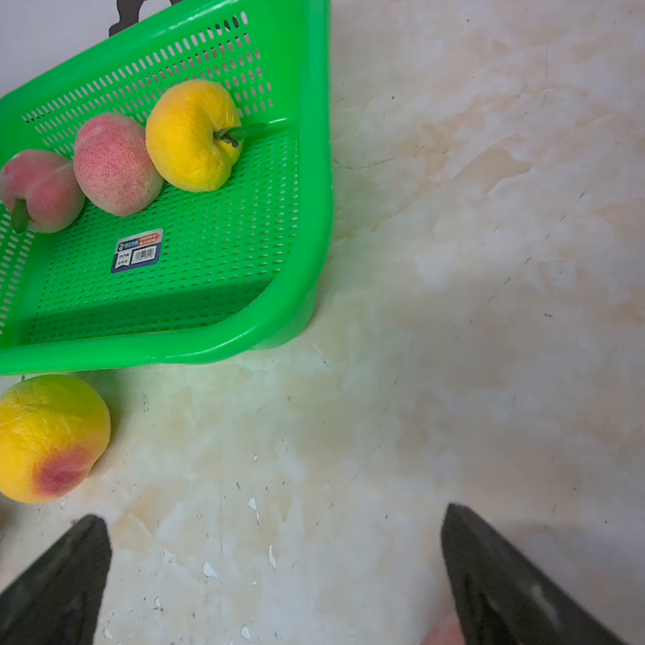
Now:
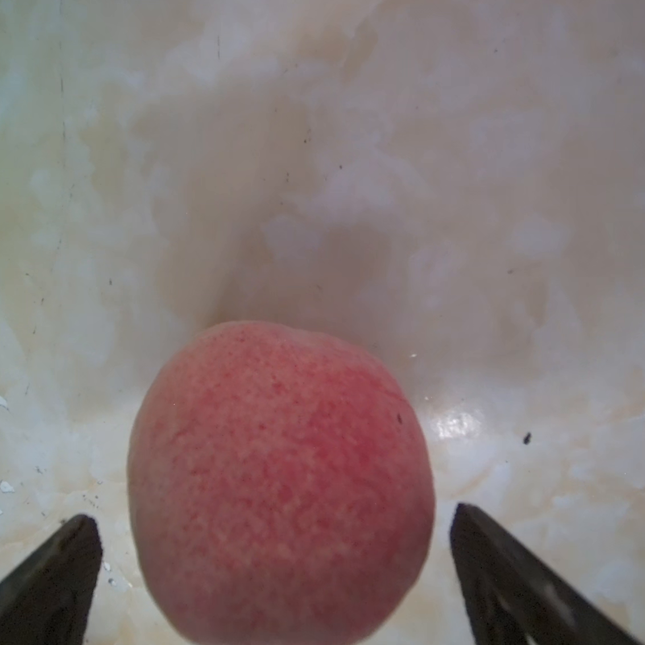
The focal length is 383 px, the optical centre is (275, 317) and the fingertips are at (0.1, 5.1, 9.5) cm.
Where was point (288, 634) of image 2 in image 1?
out of view
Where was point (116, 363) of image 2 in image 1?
[369, 582]
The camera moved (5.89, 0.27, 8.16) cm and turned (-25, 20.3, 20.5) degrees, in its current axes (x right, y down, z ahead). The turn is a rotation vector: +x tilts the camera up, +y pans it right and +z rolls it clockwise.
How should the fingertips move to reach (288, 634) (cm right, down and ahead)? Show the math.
Same point in image 1: out of view, so can't triangulate
Estimated depth ≈ 7.7 cm
Right of the camera ≈ 0.3 cm
Down from the camera ≈ 6.0 cm
From the fingertips = (right, down, depth) - fingertips = (0.3, 6.0, 7.7) - (0.1, 5.1, 9.5) = (0.2, 0.9, -1.8) cm
Would the fingertips close on that exact spot? yes
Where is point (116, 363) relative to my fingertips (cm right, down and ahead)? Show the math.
Same point in image 1: (369, 582)
Lens distortion: small
Corrected for the turn = (369, 582) rotated by (25, -20.3, -20.5) degrees = (272, 361)
Parallax in x = 272 - 116 = 156 px
Pixels from centre = 272 - 275 = -3 px
Depth = (focal length × move right - pixels from centre × move ahead) / parallax = (383 × 5.89 - (-3) × 8.16) / 156 = (2255.87 - (-24.48)) / 156 = 2280.35 / 156 = 14.6 cm
Right of the camera = (x - centre x) × depth / focal length = (116 - 275) × 14.6 / 383 = -6.1 cm
Down from the camera = (y - centre y) × depth / focal length = (363 - 317) × 14.6 / 383 = 1.8 cm
From the fingertips = (right, down, depth) - fingertips = (-6.1, 1.8, 14.6) - (0.1, 5.1, 9.5) = (-6.2, -3.3, 5.1) cm
Would the fingertips close on that exact spot? no
